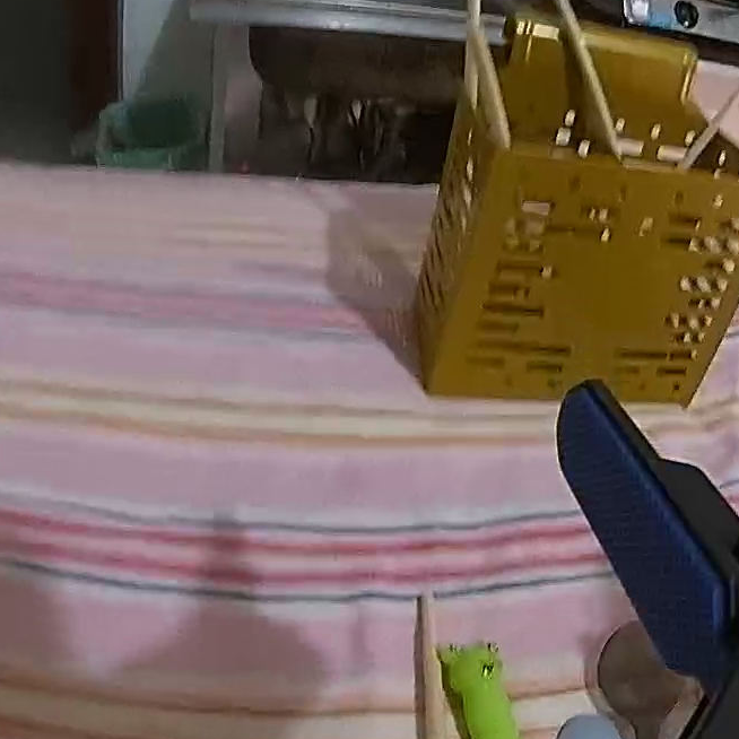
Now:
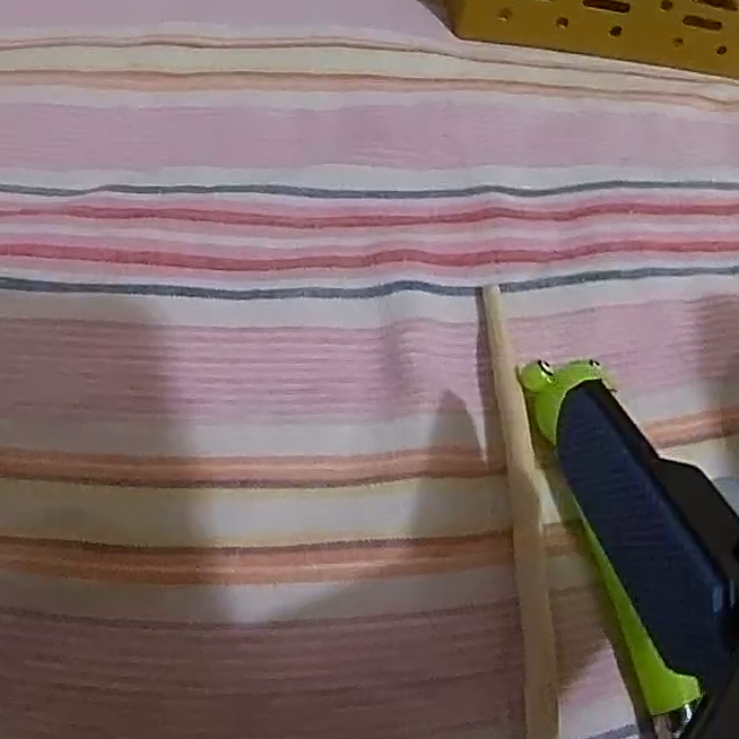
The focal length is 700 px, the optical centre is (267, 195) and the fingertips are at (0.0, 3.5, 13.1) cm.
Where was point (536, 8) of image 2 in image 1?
[487, 373]
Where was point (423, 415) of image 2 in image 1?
[373, 676]
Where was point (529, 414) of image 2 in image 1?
[443, 677]
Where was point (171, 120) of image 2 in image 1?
[215, 467]
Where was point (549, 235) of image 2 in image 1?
[475, 557]
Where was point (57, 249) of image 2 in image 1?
[135, 560]
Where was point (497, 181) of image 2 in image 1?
[441, 519]
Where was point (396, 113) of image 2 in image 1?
[373, 468]
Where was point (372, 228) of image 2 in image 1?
[350, 554]
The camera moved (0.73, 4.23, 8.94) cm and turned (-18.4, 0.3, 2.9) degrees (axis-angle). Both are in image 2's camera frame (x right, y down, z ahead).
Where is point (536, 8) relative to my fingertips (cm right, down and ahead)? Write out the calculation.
Match in image 1: (487, 373)
Lens distortion: too large to triangulate
Estimated depth ~ 22.8 cm
Right of the camera ~ 9.5 cm
Down from the camera ~ -6.6 cm
From the fingertips = (right, down, depth) - fingertips = (9.5, -6.6, 22.8) - (0.0, 3.5, 13.1) = (9.5, -10.1, 9.7) cm
If I closed now, would that point be between the fingertips? no
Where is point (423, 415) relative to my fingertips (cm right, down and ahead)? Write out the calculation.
Match in image 1: (373, 676)
Lens distortion: too large to triangulate
Estimated depth ~ 13.8 cm
Right of the camera ~ 3.2 cm
Down from the camera ~ 4.6 cm
From the fingertips = (right, down, depth) - fingertips = (3.2, 4.6, 13.8) - (0.0, 3.5, 13.1) = (3.2, 1.1, 0.7) cm
If I closed now, would that point be between the fingertips? maybe
